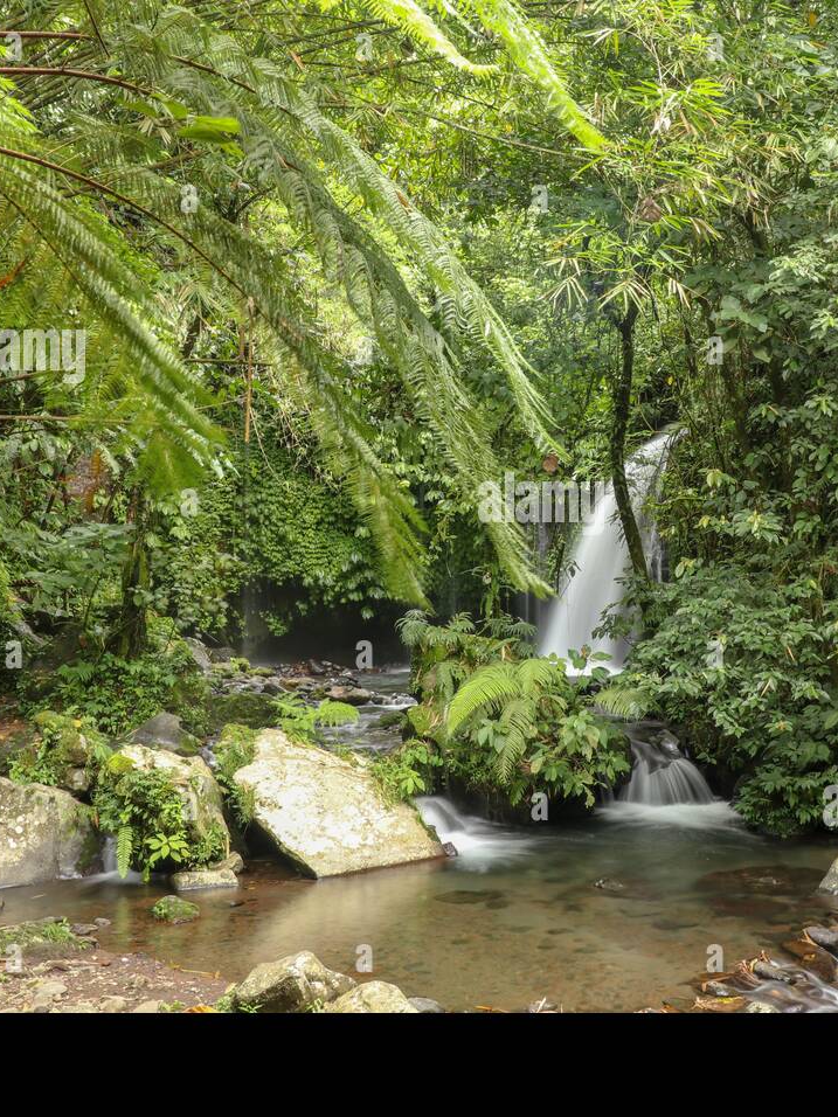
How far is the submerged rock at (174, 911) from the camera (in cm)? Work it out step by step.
Edge pixels: (150, 909), (199, 912)
Actual size ≈ 29.8 cm
Size in pixels = sqrt((199 - 150)^2 + (912 - 909)^2) = 49 px
Focal length ≈ 940 px
Depth = focal length * actual size / size in pixels = 940 * 29.8 / 49 = 571.7 cm
